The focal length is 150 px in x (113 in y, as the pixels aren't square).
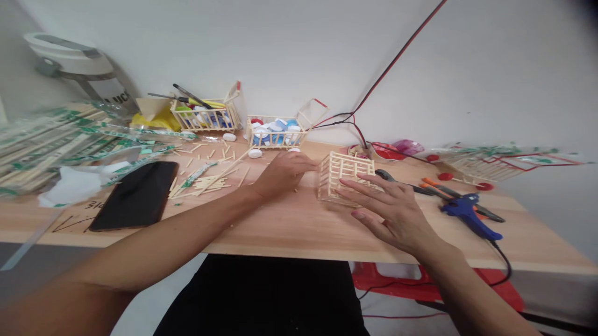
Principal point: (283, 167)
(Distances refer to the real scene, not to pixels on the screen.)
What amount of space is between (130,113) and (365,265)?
123.5 cm

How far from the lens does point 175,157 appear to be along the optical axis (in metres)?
0.33

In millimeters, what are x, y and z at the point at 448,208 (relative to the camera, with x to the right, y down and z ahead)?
(398, 130, 357)

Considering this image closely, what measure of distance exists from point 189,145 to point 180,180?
0.403 feet

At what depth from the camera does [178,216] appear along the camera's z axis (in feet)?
0.66

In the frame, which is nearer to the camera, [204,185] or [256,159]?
[204,185]

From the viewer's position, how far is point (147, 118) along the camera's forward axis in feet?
1.01

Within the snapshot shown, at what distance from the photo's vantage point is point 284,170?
0.25 meters

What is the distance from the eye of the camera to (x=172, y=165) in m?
0.31

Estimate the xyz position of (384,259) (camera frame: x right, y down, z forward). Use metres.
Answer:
(0.175, 0.209, 0.256)

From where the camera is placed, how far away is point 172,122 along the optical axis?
358mm

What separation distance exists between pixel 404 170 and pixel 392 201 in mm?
349

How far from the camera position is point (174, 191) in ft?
0.90

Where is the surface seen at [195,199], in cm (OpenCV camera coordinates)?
(-16.2, 7.6, 27.3)

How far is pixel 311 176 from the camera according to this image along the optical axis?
0.37m

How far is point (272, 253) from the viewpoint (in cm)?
23.1

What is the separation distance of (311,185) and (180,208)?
263mm

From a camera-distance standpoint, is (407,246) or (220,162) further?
(220,162)

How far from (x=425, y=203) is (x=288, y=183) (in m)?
0.38

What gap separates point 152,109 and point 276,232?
0.41 m
